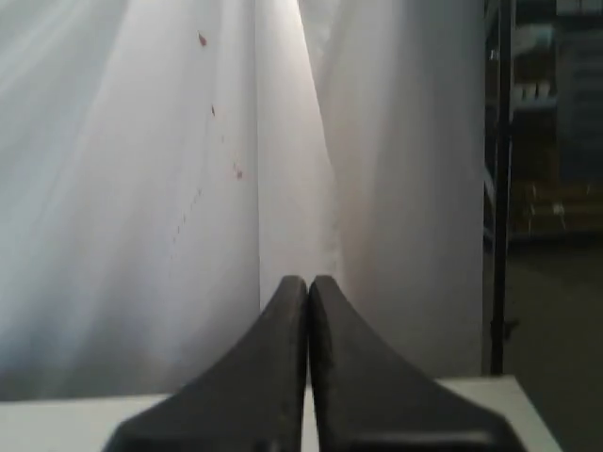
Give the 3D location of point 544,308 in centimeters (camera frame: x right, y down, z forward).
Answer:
(106.6, 44.5, 205.2)

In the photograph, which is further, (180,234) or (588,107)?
(588,107)

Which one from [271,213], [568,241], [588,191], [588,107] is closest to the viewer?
[271,213]

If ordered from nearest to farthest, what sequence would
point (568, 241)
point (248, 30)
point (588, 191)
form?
point (248, 30)
point (588, 191)
point (568, 241)

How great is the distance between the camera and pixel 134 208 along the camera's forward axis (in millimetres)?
788

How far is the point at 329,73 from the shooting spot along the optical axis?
75.0 cm

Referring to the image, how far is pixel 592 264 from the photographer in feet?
7.971

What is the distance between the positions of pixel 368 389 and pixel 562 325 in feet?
7.168

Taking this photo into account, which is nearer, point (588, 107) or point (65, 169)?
point (65, 169)

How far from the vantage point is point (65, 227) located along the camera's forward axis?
0.795 m

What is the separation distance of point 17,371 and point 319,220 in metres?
0.616

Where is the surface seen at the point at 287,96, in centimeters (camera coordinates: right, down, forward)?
(-1.9, -17.0, 71.6)

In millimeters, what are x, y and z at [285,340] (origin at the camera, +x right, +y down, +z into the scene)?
(-3, 24, 83)

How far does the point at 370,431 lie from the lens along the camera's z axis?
0.052 meters

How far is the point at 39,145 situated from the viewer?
76.2 centimetres

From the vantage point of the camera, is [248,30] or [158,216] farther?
[158,216]

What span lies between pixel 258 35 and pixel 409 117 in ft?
0.895

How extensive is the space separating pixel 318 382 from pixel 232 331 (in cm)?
77.0

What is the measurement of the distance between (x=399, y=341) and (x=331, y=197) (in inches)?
11.69

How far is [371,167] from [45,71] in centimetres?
54.4

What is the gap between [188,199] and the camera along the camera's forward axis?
77.9 centimetres

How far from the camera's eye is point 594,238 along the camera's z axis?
271.4cm

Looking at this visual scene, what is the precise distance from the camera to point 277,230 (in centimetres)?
76.6
